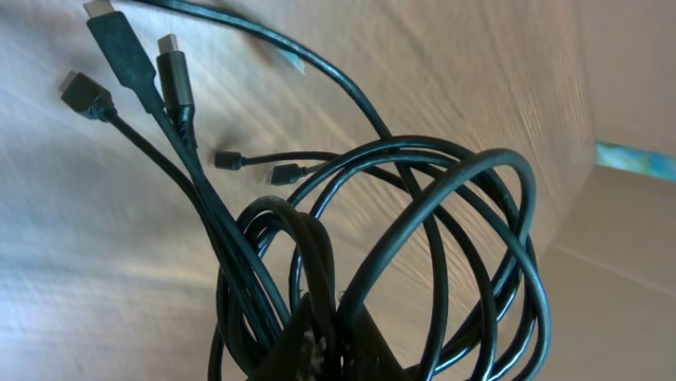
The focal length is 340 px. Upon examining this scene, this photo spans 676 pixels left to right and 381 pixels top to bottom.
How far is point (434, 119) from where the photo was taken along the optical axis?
0.377 meters

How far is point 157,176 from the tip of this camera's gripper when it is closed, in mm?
182

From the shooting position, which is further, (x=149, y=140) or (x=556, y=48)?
(x=556, y=48)

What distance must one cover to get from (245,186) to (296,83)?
0.292 ft

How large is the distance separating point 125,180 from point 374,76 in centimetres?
21.3

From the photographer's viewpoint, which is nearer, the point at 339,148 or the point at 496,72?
the point at 339,148

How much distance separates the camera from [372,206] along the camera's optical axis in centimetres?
36.1

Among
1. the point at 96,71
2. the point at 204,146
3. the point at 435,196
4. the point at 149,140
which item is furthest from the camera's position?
the point at 204,146

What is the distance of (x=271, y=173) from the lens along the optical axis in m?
0.276

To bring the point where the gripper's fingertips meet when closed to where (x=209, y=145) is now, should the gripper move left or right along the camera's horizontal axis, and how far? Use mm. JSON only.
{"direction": "left", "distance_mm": 90}

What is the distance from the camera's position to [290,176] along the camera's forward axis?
281 mm

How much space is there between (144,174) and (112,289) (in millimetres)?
83

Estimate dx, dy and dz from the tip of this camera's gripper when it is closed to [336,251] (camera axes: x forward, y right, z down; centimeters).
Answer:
(25.3, -0.2, 2.7)

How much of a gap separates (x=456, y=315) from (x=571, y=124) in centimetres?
39.4

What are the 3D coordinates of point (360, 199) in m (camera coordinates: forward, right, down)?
(0.346, 0.022, 0.009)

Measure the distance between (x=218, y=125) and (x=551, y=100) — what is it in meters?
0.519

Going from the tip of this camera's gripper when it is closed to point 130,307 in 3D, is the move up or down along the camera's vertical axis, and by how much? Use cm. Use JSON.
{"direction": "down", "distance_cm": 4.9}

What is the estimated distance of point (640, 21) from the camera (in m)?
0.458

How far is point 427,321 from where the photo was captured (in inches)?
20.15

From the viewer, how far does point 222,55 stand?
22.7 cm

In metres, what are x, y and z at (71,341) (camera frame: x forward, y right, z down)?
(0.225, -0.177, 0.100)

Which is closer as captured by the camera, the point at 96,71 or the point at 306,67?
the point at 96,71

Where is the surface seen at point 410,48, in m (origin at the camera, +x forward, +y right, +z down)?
(0.324, 0.067, -0.135)

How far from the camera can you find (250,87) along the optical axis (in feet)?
0.802

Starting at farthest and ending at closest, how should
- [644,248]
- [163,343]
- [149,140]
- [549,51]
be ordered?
1. [644,248]
2. [549,51]
3. [163,343]
4. [149,140]

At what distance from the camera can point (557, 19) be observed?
466 millimetres

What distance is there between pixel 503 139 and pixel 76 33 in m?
0.475
